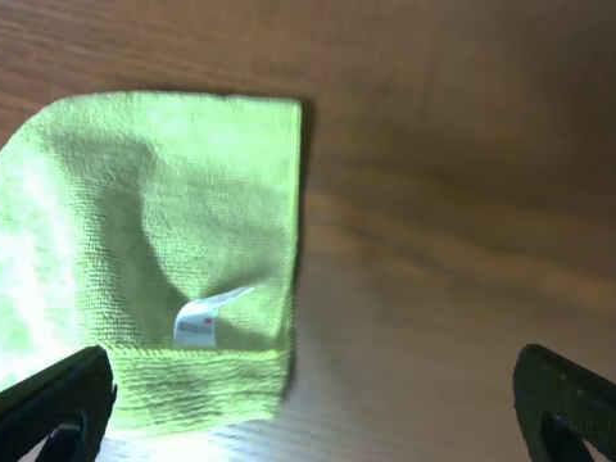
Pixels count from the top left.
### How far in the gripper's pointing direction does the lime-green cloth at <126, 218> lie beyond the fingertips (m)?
The forward distance from the fingertips along the tool axis to the lime-green cloth at <126, 218> is 0.11 m.

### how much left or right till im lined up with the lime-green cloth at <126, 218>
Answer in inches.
Seen from the wrist camera, the lime-green cloth at <126, 218> is offset from the fingertips by 3 in left.

